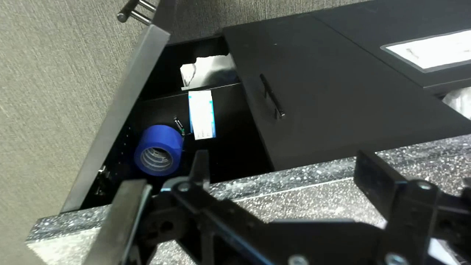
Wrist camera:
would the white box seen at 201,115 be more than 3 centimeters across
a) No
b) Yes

b

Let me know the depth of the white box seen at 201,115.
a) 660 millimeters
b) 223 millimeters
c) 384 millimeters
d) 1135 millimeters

a

